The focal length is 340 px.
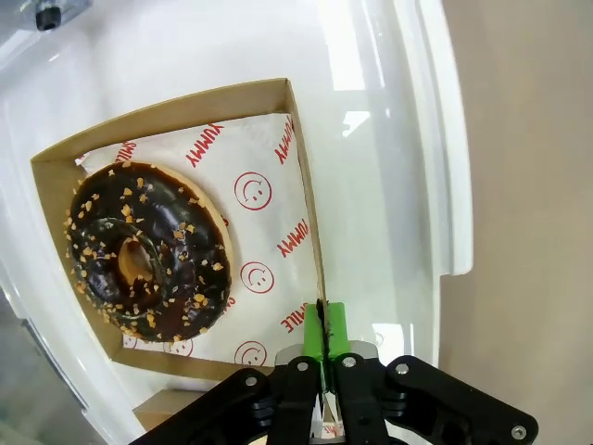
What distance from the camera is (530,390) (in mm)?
196

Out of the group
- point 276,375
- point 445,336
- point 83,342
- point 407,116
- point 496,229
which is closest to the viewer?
point 276,375

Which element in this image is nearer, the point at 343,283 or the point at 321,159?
the point at 321,159

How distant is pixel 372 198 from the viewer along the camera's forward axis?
5.89 inches

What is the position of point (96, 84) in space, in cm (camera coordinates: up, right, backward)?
(7.2, -10.0, -13.8)

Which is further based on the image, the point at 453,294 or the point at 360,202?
the point at 453,294

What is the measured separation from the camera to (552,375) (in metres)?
0.190

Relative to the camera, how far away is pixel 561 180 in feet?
0.468

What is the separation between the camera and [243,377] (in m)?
0.100

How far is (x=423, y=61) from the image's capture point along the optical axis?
11.4 cm

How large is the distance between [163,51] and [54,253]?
0.495ft

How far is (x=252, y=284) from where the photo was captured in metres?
0.168

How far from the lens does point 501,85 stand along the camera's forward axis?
131 millimetres

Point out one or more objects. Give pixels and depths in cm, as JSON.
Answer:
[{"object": "chocolate donut", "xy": [149, 251], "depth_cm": 14.1}, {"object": "cardboard tray", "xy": [186, 110], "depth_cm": 12.9}]

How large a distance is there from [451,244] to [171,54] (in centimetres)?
15.1

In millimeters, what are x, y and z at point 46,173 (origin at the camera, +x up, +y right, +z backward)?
(29, -137, -148)

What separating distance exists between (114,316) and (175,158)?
0.087 m

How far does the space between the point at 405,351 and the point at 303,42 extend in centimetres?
16.8
